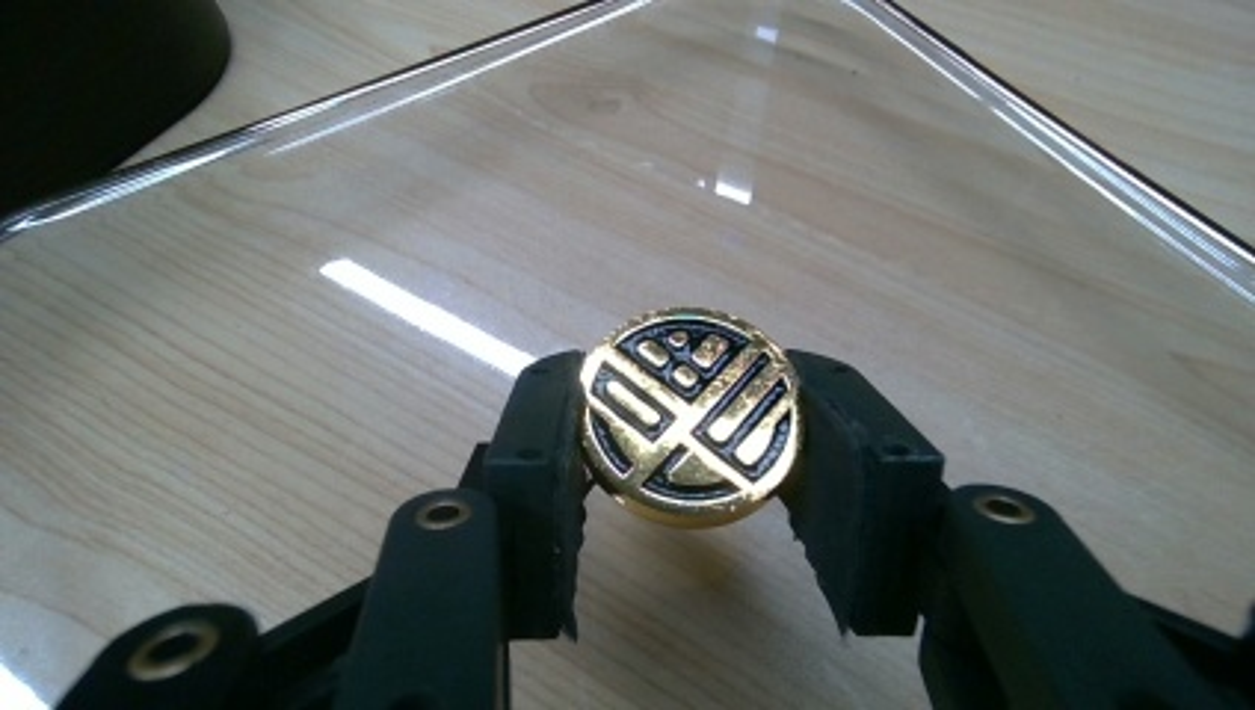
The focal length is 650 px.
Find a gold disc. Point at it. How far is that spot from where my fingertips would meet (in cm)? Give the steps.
Where the fingertips would meet: at (677, 392), depth ≈ 11.2 cm
Gold disc: at (691, 427), depth ≈ 8.4 cm
Forward = object depth - fingertip depth = 8.4 - 11.2 = -2.8 cm
Right of the fingertips ≈ 0.0 cm
Down from the fingertips ≈ 0.3 cm
Straight-line distance = sqrt(forward^2 + right^2 + down^2) = sqrt((-2.8)^2 + 0.0^2 + 0.3^2) = 2.8 cm
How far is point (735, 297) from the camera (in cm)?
15.7
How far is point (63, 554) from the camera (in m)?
0.13
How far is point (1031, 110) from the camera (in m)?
0.19
